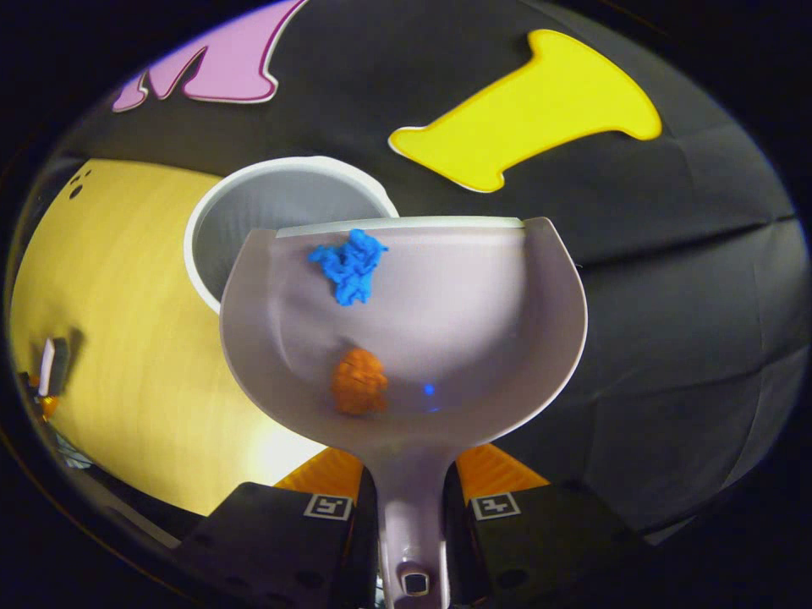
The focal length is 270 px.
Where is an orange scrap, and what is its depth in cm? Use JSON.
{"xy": [359, 381], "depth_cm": 15.0}
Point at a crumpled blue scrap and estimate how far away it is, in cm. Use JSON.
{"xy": [349, 264], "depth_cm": 16.3}
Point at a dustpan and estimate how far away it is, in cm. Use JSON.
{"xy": [408, 338], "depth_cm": 16.3}
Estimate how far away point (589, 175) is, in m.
0.234
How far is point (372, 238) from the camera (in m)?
0.165
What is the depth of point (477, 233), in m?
0.168
